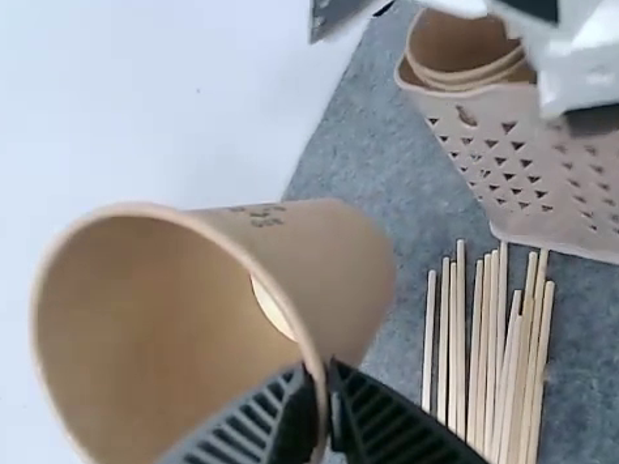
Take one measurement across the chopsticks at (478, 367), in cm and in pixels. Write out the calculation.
Real size ≈ 7.0 cm
Edges: (424, 362), (543, 375)
Size in pixels = √((543 - 424)² + (375 - 362)²) = 120 px
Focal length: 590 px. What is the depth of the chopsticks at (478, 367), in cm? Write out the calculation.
Depth = focal length × real size / size in pixels = 590 × 7.0 / 120 = 34.4 cm
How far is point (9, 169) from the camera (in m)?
0.436
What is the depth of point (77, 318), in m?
0.159
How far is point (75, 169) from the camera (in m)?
0.474
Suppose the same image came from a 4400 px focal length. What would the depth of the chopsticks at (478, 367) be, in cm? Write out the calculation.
Depth = focal length × real size / size in pixels = 4400 × 7.0 / 120 = 256.7 cm
